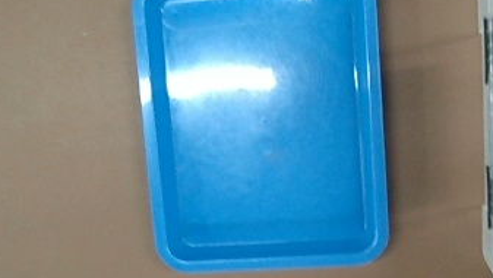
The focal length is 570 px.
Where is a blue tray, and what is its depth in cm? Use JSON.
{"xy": [259, 81], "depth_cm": 64.2}
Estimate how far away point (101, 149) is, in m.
0.668
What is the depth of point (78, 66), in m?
0.656
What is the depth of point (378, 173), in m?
0.618
